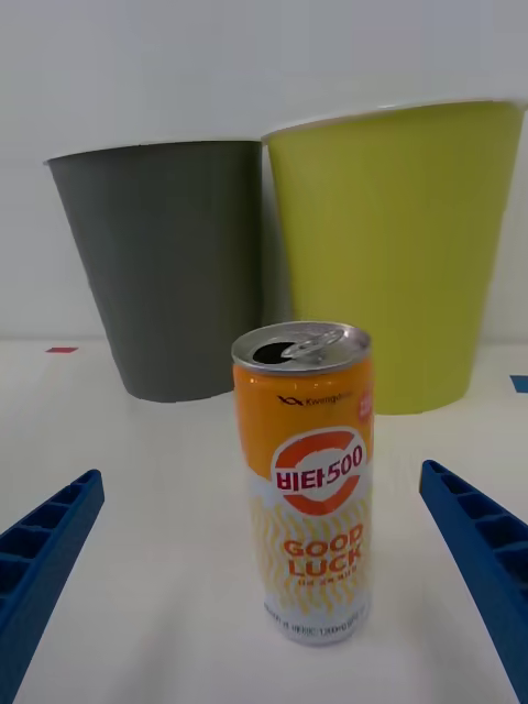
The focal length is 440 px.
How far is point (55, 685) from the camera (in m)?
0.180
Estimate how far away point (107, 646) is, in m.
0.194
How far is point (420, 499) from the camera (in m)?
0.267
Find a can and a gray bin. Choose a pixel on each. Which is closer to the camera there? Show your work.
Can: at (305, 411), depth ≈ 14.2 cm
Gray bin: at (171, 260), depth ≈ 36.4 cm
Compare the depths: 14.2 < 36.4
Closer: can
